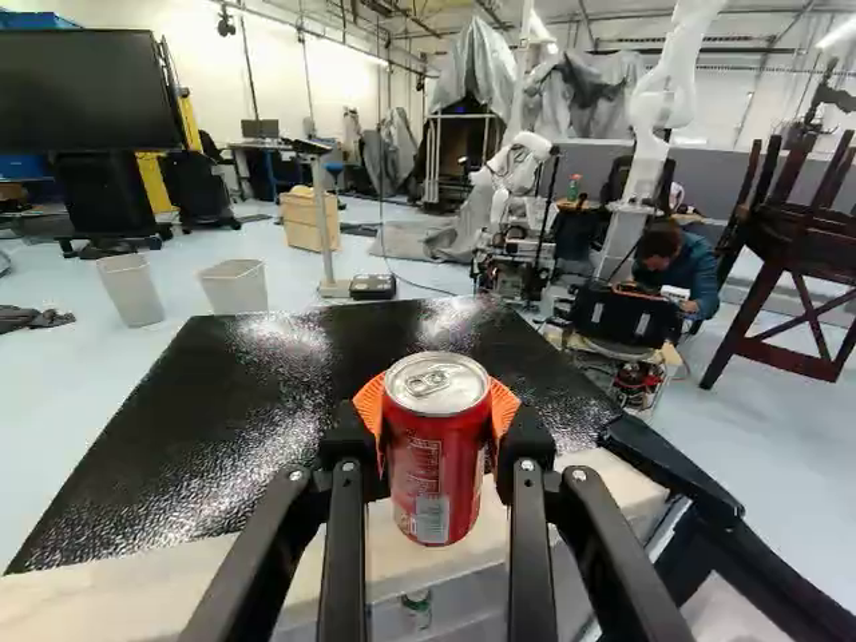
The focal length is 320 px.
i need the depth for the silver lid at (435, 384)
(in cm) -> 17cm.
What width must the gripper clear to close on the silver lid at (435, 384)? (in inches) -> 2in.
